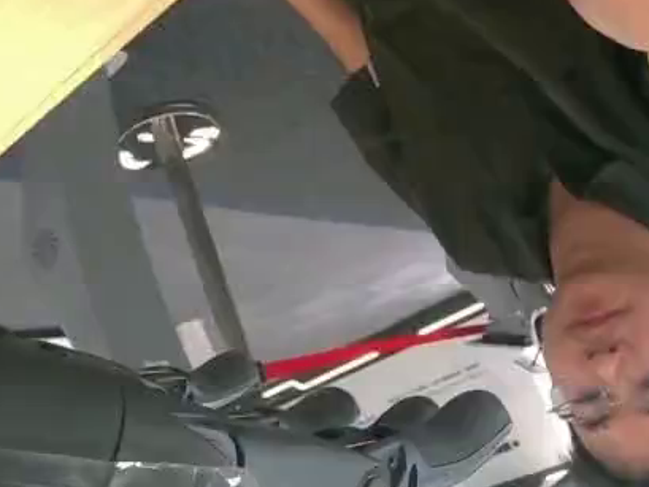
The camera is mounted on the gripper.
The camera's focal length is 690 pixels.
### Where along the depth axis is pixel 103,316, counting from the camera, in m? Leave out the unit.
1.49

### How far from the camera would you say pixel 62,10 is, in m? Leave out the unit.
0.60

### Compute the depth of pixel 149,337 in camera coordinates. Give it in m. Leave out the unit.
1.55

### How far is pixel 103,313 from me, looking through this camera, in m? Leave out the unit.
1.49

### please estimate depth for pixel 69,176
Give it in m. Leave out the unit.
1.60

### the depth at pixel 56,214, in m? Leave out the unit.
1.57

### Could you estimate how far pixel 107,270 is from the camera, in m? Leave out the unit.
1.56

